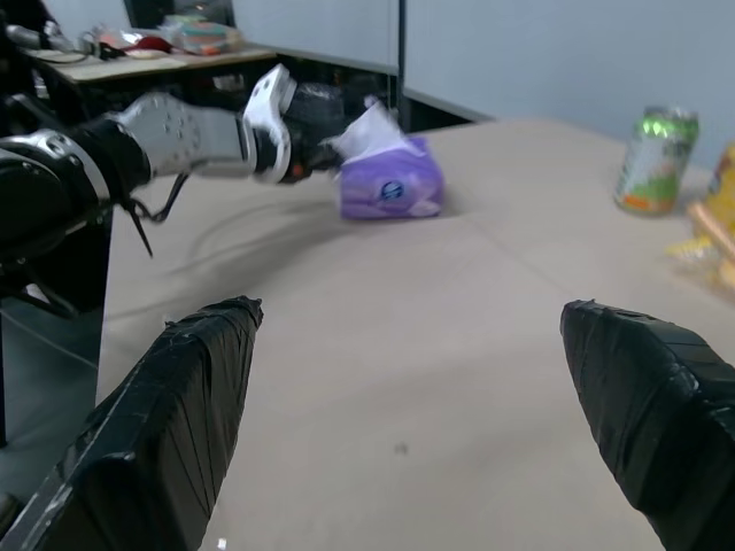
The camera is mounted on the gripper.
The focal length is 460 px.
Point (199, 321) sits 0.080 m from the camera.
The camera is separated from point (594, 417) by 0.086 m.
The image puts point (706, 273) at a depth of 0.416 m.
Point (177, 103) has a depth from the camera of 0.371 m.
